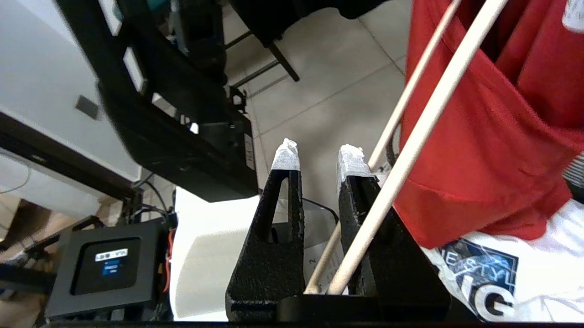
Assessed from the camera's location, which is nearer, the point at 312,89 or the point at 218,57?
the point at 218,57

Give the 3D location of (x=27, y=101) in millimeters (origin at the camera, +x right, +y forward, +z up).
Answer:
(-971, 1065, 230)

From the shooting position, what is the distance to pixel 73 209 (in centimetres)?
134.5

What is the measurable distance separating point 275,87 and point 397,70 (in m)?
0.581

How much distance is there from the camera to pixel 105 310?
39.6cm

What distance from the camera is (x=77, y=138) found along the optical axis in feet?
3.916

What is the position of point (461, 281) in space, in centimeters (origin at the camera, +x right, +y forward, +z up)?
(23.9, 41.7, -16.7)

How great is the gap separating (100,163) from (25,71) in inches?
16.55

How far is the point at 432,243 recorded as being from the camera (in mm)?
438

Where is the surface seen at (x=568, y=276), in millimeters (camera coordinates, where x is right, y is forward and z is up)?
(342, 366, -140)

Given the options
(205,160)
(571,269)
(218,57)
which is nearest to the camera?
(205,160)

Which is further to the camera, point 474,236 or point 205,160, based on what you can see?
point 474,236

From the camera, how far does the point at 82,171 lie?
1218mm

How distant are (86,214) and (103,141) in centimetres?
38.5

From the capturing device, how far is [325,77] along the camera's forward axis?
1.304 meters

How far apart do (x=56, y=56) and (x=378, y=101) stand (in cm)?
137.3

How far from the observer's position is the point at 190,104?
0.278 metres

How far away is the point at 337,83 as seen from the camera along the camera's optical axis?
125.5cm

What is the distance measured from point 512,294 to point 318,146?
82.9cm

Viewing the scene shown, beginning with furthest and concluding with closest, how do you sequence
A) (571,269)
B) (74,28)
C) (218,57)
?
(218,57)
(571,269)
(74,28)

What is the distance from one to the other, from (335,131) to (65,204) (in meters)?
1.238

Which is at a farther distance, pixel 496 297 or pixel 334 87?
pixel 334 87

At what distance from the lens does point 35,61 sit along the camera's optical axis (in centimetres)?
116.1
